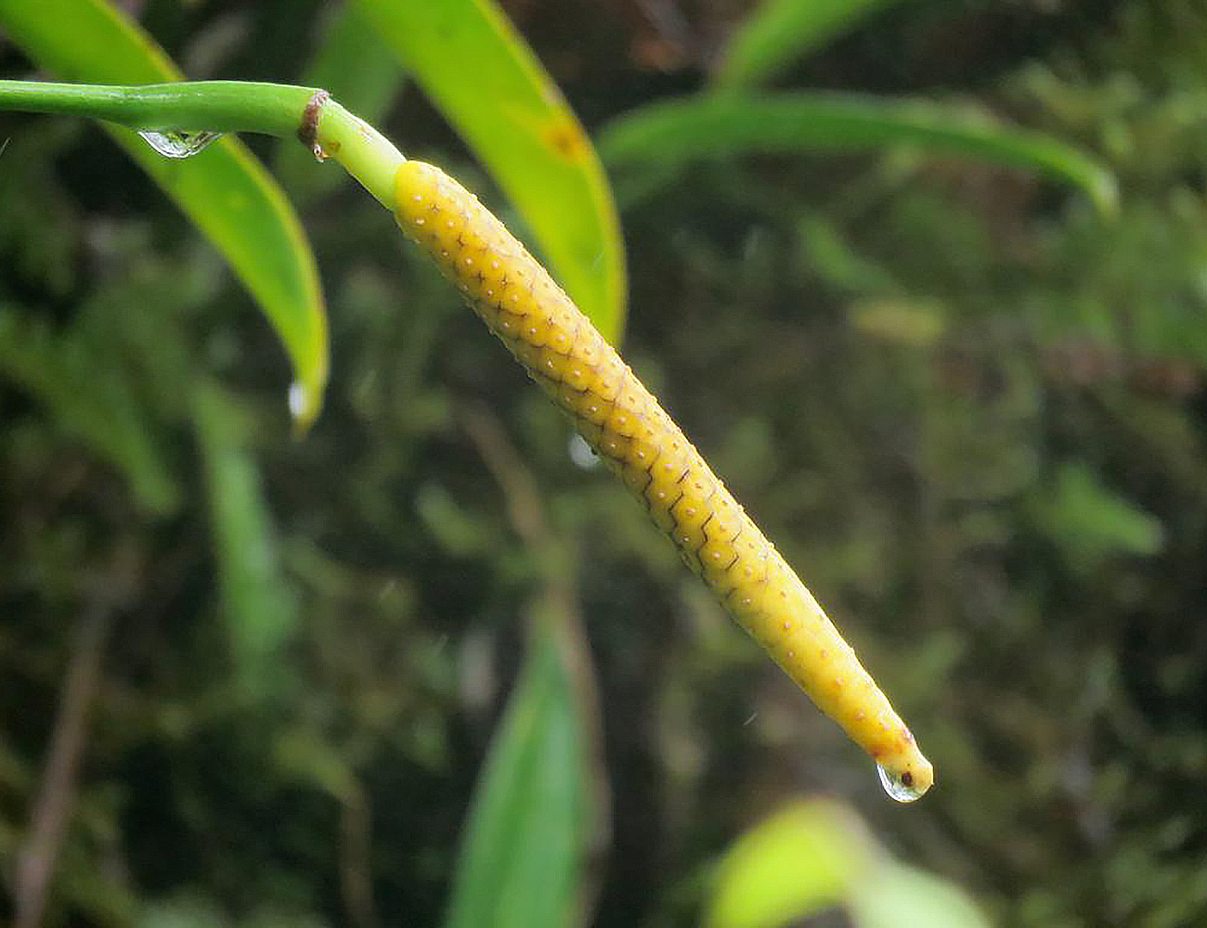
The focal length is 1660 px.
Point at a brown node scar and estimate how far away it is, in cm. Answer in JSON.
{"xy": [313, 123], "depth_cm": 9.7}
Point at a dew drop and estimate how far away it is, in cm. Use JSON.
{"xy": [179, 141], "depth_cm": 11.0}
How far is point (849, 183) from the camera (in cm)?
24.6
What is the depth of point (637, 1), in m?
0.237
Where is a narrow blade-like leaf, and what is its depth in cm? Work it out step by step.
Position in the image: (843, 133)
Endpoints: (615, 122), (1114, 180)
Apparent size = sqrt((1114 - 615)^2 + (180 - 122)^2) = 502 px
True size: about 5.8 cm
Depth = focal length * true size / apparent size = 1660 * 5.8 / 502 = 19.2 cm
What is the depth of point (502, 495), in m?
0.234
